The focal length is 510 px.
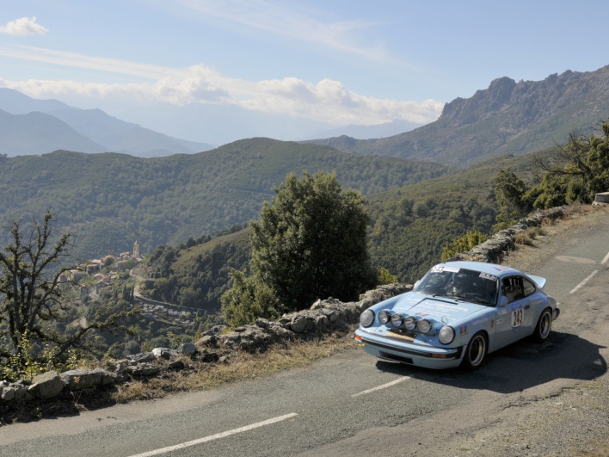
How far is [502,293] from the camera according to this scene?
29.9 feet

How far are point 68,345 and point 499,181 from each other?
4706 centimetres

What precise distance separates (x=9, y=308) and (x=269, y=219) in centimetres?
1367

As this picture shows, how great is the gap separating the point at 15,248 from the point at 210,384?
67.8 feet

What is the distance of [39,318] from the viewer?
26874mm

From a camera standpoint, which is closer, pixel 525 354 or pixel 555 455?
pixel 555 455

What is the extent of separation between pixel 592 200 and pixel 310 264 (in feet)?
77.4

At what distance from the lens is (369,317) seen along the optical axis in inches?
349

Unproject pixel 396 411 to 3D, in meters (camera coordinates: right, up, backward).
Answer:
(1.25, -2.49, -6.96)

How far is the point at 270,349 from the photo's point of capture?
31.6 ft

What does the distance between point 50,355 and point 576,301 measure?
12328 millimetres

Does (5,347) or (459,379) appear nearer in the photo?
(459,379)

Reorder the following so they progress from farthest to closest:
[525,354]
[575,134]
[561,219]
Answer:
[575,134] → [561,219] → [525,354]

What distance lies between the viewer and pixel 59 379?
7028 millimetres

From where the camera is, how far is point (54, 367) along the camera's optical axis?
913cm

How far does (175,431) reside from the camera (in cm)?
630

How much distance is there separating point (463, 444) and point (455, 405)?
113 cm

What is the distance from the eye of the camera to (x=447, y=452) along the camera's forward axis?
19.4ft

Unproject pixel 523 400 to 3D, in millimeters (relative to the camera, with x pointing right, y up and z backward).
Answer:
(3172, -2494, -7451)

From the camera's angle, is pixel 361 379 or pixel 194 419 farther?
pixel 361 379

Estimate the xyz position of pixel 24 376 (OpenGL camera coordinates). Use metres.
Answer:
(-4.37, -2.31, -7.98)

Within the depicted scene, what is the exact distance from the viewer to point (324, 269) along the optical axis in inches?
1101

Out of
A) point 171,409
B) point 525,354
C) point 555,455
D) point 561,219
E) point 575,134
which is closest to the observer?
point 555,455
